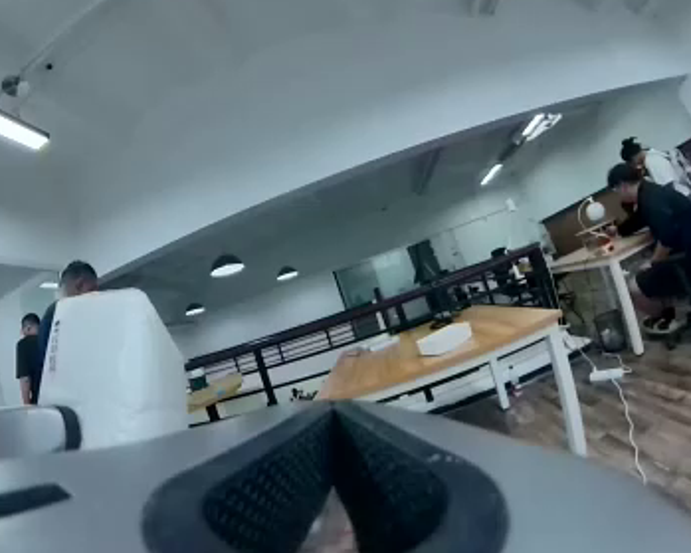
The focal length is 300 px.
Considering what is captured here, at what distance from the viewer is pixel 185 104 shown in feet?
8.68

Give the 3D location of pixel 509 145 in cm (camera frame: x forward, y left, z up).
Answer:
(536.9, -337.5, 260.1)

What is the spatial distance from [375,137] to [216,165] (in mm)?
1525

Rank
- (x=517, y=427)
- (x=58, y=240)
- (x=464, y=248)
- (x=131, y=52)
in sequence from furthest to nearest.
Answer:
(x=464, y=248)
(x=58, y=240)
(x=131, y=52)
(x=517, y=427)

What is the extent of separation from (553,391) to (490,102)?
8.167ft

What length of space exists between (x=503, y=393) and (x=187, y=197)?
3.16 metres

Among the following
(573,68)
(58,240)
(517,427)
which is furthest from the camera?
(58,240)

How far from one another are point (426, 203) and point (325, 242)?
8.311 feet

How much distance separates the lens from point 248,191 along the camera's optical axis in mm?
2546

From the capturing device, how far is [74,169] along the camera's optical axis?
2.82 m

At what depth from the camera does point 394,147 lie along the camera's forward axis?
2.44 metres

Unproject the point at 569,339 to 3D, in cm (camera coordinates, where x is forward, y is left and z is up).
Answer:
(224.2, -191.2, -56.3)

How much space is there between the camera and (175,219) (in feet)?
8.60

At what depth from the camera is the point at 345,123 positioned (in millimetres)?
2512

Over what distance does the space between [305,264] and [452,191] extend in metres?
3.87

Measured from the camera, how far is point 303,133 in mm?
2540

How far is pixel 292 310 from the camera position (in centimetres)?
678.0

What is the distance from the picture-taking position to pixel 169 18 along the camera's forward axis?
1.87 meters

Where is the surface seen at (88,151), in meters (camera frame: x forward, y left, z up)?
(2.776, 3.186, 1.511)

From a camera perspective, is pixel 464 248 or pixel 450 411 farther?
pixel 464 248

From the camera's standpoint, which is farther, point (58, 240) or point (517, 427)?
point (58, 240)

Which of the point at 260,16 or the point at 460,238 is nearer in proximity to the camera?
the point at 260,16

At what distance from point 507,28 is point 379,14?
1418mm
